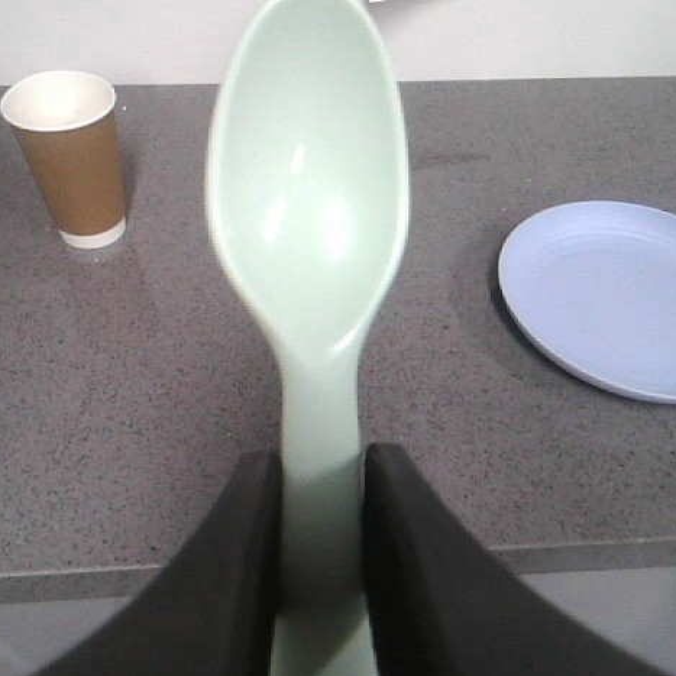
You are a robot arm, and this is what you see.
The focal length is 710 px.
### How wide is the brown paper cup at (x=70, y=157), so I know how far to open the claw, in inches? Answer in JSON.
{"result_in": 3.0}

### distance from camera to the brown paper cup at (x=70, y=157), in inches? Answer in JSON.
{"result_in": 22.0}

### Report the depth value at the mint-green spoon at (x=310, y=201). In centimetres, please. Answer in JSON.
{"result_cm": 14.7}

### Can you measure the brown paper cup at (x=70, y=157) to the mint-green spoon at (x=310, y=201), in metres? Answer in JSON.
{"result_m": 0.466}

